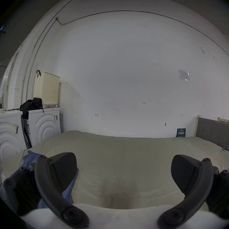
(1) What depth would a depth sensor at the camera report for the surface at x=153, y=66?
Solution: 98.7 cm
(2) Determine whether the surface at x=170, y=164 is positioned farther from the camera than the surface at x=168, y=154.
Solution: No
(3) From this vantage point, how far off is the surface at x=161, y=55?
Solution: 94.2 cm
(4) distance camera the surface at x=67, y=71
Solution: 118.0 cm
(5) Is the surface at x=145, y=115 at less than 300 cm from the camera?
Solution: Yes
